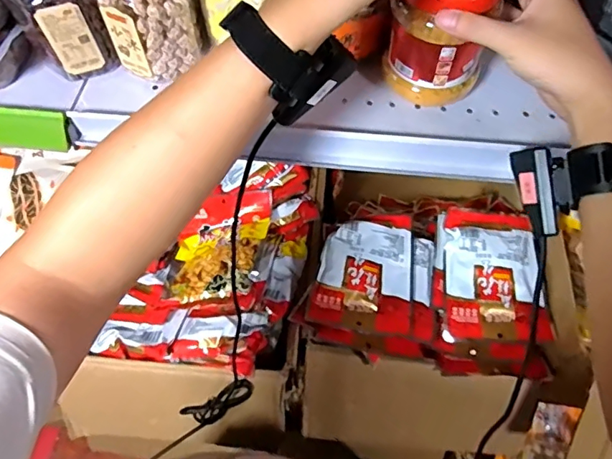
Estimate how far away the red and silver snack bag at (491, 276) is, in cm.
75.0
